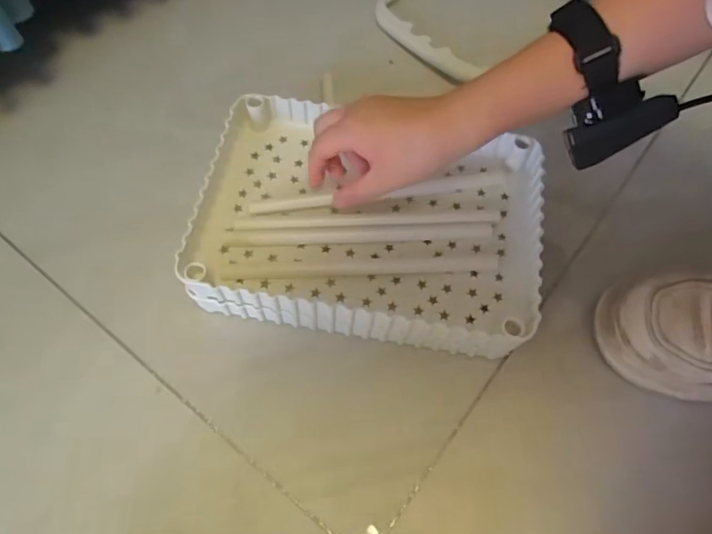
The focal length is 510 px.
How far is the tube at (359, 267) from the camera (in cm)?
43.0
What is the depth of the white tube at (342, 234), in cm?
44.3
